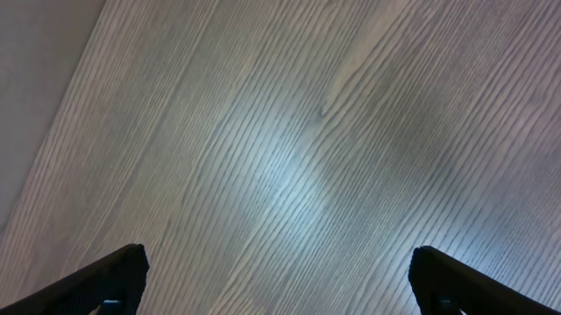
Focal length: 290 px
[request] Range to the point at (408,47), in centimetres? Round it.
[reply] 37 centimetres
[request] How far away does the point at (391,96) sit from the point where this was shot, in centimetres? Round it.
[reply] 37 centimetres
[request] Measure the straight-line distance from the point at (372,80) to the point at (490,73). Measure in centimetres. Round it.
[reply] 14 centimetres
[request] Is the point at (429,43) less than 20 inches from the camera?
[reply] yes
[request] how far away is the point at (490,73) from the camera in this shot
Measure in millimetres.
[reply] 353 millimetres
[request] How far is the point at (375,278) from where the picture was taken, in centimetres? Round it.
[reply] 38 centimetres
